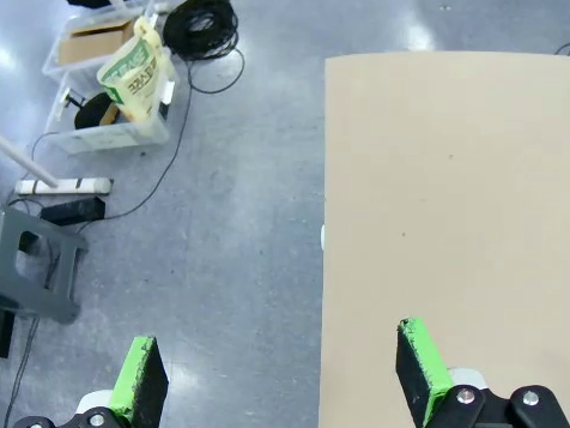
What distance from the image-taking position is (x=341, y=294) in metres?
0.39

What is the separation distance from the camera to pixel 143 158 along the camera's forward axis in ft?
5.76

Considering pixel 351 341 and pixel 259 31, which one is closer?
pixel 351 341

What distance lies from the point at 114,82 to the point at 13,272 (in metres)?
0.78

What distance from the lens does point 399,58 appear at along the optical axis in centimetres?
48.0

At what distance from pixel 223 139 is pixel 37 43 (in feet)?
5.58

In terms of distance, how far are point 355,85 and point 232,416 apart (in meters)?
1.19

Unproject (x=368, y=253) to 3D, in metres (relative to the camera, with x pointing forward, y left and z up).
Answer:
(0.403, -0.079, -0.037)

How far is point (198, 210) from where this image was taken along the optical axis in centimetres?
160.2

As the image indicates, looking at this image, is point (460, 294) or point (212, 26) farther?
point (212, 26)

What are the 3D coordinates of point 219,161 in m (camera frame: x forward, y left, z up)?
(1.646, 0.252, 0.204)

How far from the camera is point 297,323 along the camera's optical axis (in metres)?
1.37

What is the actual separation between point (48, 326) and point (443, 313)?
1.74 m

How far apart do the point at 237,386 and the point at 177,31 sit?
1640mm

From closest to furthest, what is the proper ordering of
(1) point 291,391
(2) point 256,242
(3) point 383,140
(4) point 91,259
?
(3) point 383,140, (1) point 291,391, (2) point 256,242, (4) point 91,259

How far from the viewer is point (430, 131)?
1.434ft

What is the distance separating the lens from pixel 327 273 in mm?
404

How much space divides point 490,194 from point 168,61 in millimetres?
1602

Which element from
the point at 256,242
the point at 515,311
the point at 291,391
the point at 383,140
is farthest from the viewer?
the point at 256,242

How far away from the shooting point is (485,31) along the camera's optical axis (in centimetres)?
158.5

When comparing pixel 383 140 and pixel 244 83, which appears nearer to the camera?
pixel 383 140

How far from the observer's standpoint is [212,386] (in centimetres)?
135.8

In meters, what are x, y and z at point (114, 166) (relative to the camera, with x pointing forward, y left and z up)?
(1.789, 0.747, 0.214)
